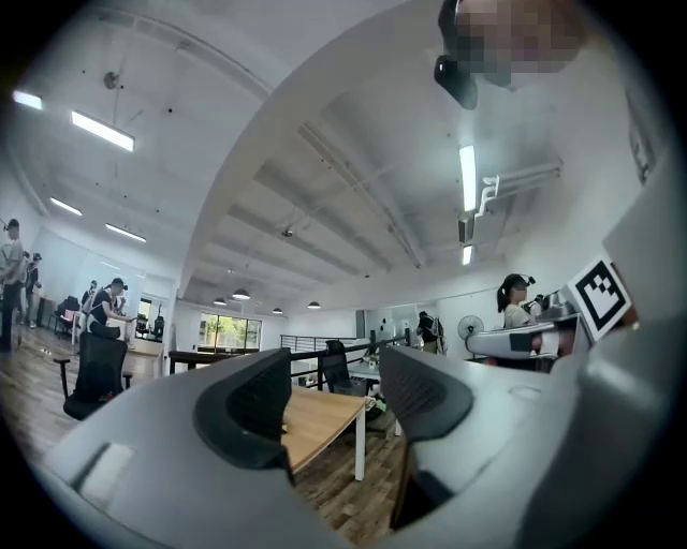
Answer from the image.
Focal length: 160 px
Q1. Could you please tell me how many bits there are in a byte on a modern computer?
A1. Eight bits

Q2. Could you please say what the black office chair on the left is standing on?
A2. It is standing on the wood-look floor.

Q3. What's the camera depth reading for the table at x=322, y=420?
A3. 0.70 metres

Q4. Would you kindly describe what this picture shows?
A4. A fisheye view past a gripper's two dark-padded jaws shows a bright white-walled room with a wooden floor, office chairs, a wooden-topped table and several people wearing caps or headgear.

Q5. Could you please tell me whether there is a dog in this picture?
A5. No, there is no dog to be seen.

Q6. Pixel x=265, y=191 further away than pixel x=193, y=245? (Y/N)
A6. Y

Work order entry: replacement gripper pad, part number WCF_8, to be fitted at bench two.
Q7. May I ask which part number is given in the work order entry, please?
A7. WCF_8

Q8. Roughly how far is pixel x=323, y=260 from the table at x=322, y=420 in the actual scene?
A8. 5.14 metres

